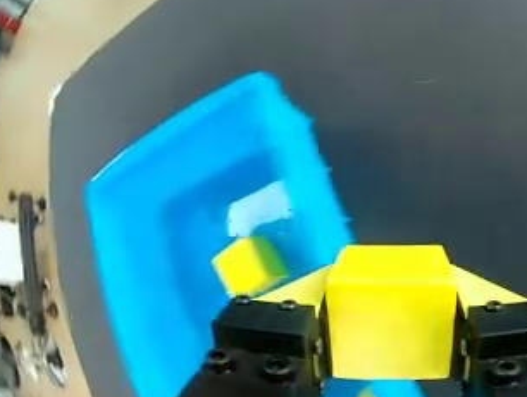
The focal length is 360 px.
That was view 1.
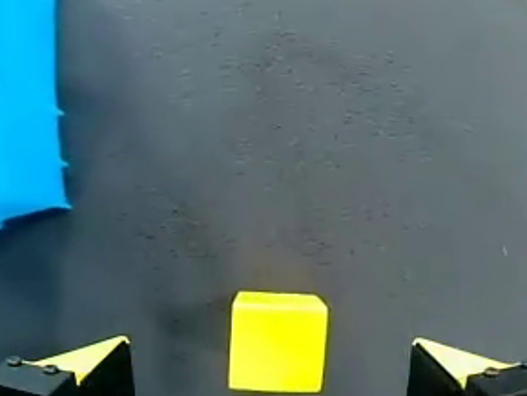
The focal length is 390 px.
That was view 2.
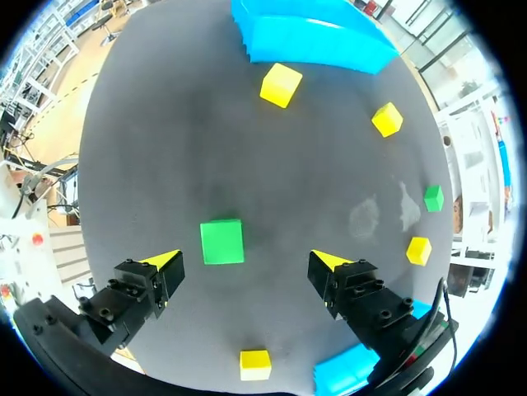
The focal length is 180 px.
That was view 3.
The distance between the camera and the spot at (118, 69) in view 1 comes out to thirty-eight centimetres.
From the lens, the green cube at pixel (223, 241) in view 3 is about eleven centimetres away.
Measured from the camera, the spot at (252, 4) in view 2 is sixteen centimetres away.
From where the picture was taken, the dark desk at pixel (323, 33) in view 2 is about sixteen centimetres away.
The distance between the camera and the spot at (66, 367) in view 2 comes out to eight centimetres.
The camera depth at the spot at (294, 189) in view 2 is fifteen centimetres.
